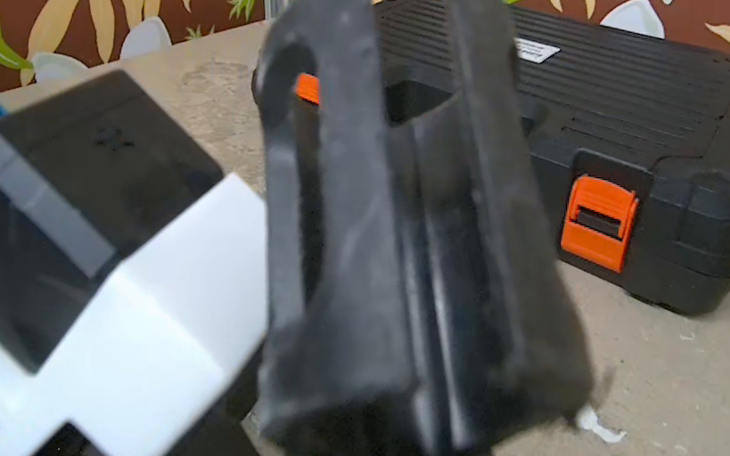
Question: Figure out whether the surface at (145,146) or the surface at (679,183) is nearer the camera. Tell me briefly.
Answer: The surface at (145,146) sits closer.

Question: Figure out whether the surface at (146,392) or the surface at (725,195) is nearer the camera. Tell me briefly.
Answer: The surface at (146,392) sits closer.

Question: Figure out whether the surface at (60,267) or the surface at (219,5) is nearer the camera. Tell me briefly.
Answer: The surface at (60,267) sits closer.

